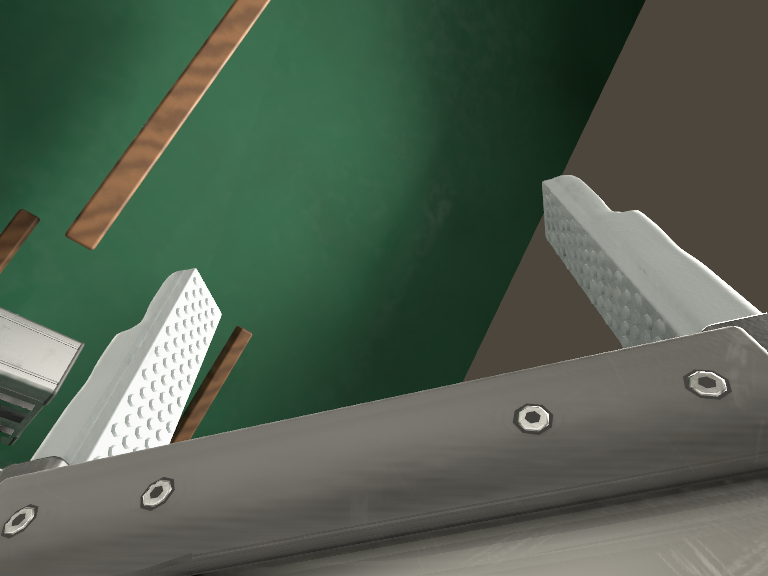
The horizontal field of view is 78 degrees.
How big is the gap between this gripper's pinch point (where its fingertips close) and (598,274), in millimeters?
69

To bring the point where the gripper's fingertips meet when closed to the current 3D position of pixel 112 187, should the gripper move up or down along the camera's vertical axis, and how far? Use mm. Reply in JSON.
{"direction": "up", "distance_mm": 131}

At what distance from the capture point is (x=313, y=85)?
144.0 cm

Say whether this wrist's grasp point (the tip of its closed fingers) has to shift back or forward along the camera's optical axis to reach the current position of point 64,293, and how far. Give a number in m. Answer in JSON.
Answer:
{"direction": "forward", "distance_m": 0.996}

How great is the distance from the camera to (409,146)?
1.641m

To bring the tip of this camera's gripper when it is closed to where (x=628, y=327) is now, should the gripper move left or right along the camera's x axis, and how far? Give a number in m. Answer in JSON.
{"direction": "right", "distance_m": 0.057}

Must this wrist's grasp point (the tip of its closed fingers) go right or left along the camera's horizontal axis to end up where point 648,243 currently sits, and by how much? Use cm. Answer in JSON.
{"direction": "right", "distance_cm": 6.2}

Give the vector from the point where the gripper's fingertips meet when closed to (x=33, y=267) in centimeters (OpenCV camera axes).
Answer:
(-82.2, -3.7, 96.0)

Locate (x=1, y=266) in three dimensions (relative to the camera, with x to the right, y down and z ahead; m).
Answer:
(-0.735, -0.041, 0.906)

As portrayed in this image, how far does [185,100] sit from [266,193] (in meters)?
0.681

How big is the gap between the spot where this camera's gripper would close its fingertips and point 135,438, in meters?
0.083

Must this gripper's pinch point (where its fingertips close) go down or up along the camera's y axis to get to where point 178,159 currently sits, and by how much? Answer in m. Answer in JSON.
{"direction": "up", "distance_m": 0.331}

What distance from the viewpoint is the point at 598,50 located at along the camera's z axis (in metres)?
2.136

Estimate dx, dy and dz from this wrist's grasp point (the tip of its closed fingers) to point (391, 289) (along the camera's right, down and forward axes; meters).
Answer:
(0.031, 0.017, 1.496)

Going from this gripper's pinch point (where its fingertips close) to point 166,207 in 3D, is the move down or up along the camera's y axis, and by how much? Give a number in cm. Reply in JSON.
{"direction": "up", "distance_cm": 20.2}

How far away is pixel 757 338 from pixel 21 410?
812mm

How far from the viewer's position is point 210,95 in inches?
50.69

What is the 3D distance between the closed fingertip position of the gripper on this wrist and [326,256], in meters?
1.370

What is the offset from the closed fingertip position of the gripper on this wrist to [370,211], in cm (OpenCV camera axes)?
(-4.1, -24.4, 142.7)
